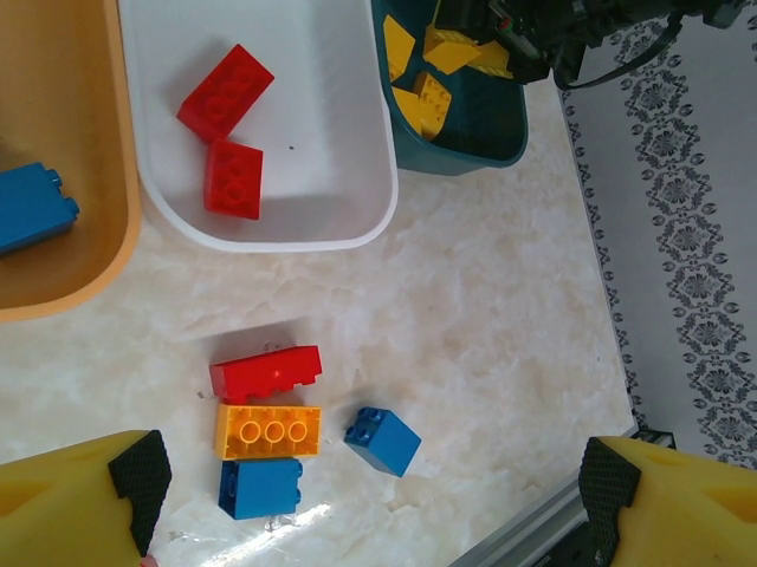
Robot, how far up or down in your own frame do you need to shift to line up with the blue brick at (x=30, y=207)? In m, please. A rough figure will do. Count up as positive. Answer: 0.01
how far forward must the claw go to be level with the blue brick at (x=30, y=207)
In m, please. A rough figure will do. Answer: 0.15
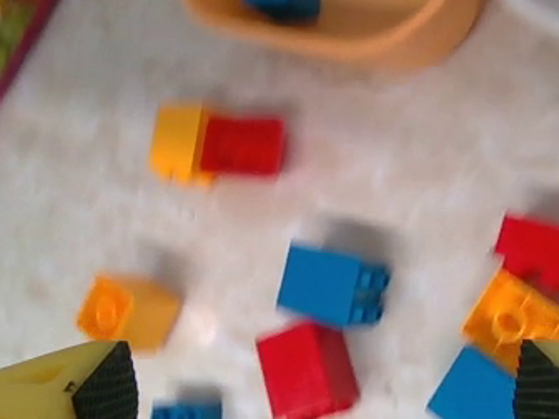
Robot, how far up or down in your own frame do you need to shift to line up with the red cube at (x=308, y=374)? In m, please. A rough figure will do. Positive means up. Answer: -0.15
how far forward must the claw go to be level with the red cube at (x=308, y=374)
In m, please. A rough figure will do. Answer: 0.15
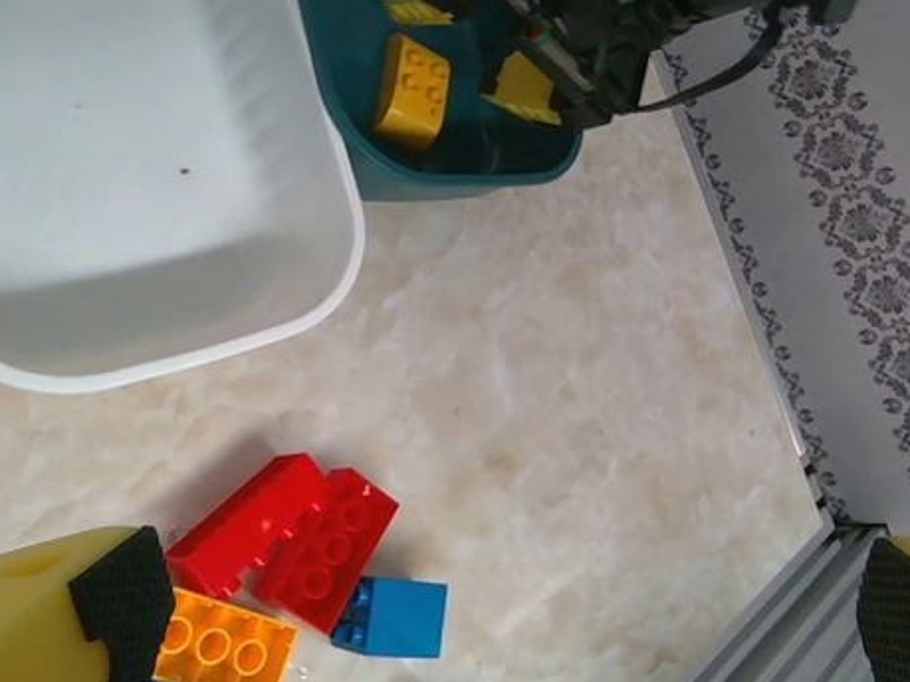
Robot, how far up or down in your own frame do you need to shift to line up with the orange brick at (x=228, y=647)? In m, please. A rough figure will do. Use signs: + is up. Answer: -0.19
how far forward must the claw go to be level with the white tray at (x=86, y=102)
In m, please. A rough figure will do. Answer: 0.26
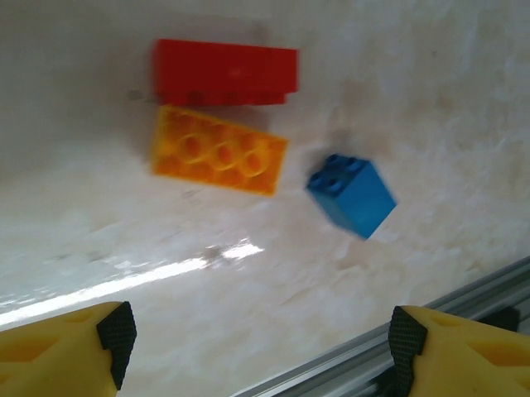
Robot, how far up or down in your own frame do you need to shift to line up with the red brick at (x=224, y=73)? In m, please. A rough figure will do. Count up as positive. Answer: 0.06
how far forward must the claw go to be level with the orange brick at (x=219, y=161)
In m, please. A rough figure will do. Answer: 0.08
